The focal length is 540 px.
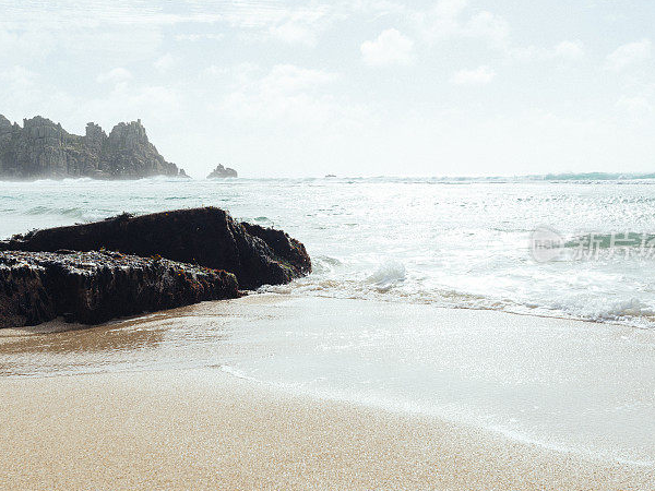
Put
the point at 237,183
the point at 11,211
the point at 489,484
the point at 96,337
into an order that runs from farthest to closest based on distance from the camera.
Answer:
1. the point at 237,183
2. the point at 11,211
3. the point at 96,337
4. the point at 489,484

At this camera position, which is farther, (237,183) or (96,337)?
(237,183)

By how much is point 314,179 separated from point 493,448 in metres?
57.5

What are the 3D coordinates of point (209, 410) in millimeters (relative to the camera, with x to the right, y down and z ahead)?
(-576, 806, 2630)

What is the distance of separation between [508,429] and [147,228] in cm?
557

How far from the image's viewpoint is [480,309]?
5314mm

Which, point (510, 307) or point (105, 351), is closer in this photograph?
point (105, 351)

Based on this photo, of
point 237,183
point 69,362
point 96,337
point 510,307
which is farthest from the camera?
point 237,183

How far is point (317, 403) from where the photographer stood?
277 cm

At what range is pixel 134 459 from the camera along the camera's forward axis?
2.05 m

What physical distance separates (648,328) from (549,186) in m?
34.1

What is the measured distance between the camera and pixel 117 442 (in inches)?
87.2

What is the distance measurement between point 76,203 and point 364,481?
23266 millimetres

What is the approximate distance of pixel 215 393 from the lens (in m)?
2.92

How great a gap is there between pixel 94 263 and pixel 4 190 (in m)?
39.0

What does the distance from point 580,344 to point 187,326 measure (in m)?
3.20

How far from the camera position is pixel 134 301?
5240 millimetres

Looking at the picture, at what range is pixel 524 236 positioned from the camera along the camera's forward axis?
11035mm

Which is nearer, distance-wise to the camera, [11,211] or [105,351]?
[105,351]

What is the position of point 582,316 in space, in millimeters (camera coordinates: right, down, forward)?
(2357, 661, 4923)

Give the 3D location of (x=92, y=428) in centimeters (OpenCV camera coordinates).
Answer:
(-103, 80, 237)

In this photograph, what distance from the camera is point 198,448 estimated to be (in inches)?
85.0

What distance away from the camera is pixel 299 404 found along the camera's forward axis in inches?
108
